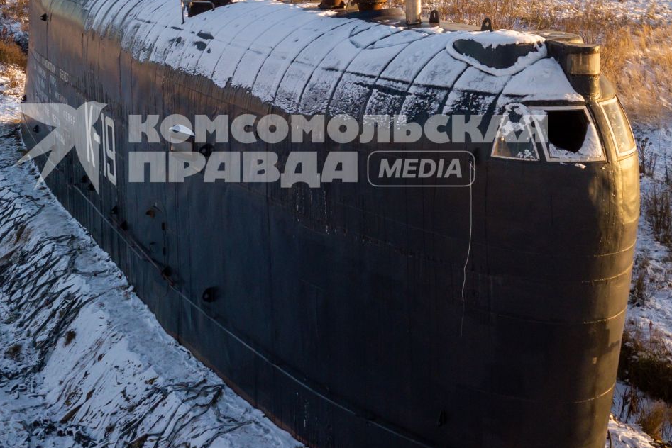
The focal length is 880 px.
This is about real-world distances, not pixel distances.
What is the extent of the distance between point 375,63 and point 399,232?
50.3 inches

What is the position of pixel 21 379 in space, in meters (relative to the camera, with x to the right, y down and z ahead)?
(-3.93, 1.94, 10.99)

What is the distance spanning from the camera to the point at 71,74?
13.1m

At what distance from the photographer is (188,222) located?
9.20m

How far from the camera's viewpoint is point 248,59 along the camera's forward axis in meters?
7.83

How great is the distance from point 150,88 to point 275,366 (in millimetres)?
3662

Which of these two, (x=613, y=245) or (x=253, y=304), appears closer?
(x=613, y=245)

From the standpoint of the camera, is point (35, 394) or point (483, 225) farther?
point (35, 394)

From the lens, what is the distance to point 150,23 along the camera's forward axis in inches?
397

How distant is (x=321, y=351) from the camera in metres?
7.26

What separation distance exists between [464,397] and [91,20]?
8.24m

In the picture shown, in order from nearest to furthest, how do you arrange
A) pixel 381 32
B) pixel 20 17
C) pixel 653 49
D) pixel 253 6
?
pixel 381 32 → pixel 253 6 → pixel 653 49 → pixel 20 17

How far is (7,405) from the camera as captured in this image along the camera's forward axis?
10.5 meters

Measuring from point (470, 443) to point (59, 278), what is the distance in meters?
7.79

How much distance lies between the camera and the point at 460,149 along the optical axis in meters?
5.71

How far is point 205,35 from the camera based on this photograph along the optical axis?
28.7 ft

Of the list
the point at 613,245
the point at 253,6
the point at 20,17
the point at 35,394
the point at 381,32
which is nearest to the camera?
the point at 613,245

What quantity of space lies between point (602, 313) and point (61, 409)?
676cm

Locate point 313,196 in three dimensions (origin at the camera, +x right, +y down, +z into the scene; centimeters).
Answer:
(-18, -22, 701)

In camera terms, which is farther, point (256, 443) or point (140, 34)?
point (140, 34)

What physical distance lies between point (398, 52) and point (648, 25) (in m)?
24.7

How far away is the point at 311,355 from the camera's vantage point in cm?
740

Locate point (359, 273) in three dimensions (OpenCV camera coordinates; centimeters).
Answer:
(17, 37, 668)
